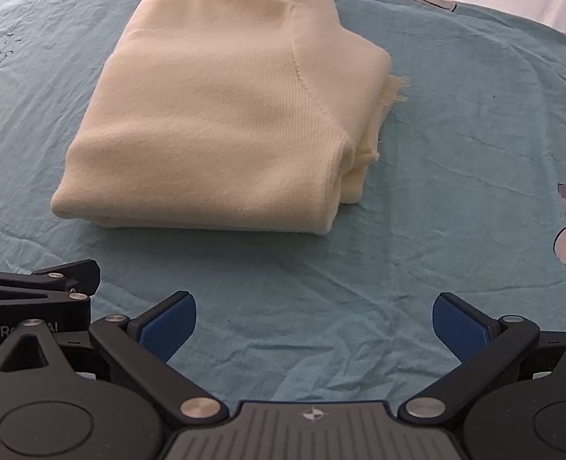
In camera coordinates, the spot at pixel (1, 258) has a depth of 10 in.
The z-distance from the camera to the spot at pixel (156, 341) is 4 in.
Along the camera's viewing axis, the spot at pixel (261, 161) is 9 in out.
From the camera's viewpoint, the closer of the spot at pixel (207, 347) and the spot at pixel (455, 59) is the spot at pixel (207, 347).
